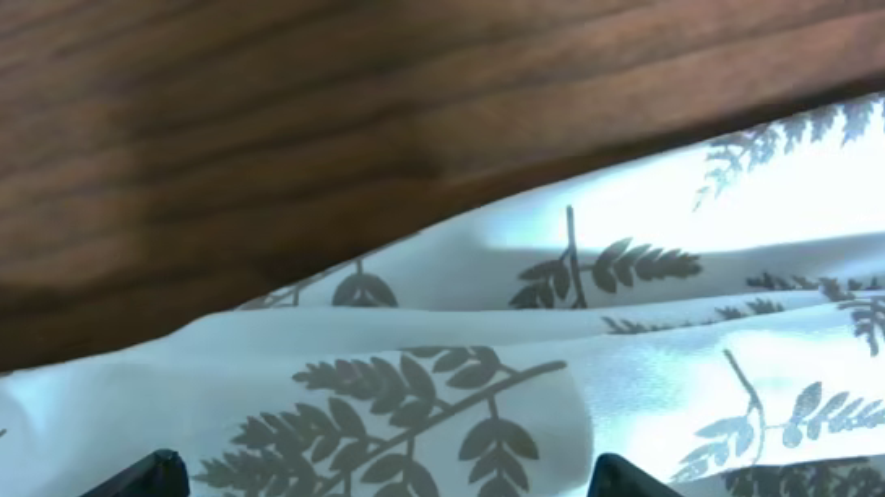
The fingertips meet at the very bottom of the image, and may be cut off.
the fabric seen at <707, 338> up/down offset (gripper frame) - up by 1.4 cm
the fabric seen at <707, 338> side relative to gripper (left/right) - right
tool tip to the fabric seen at <707, 338> along axis - 2.5 cm
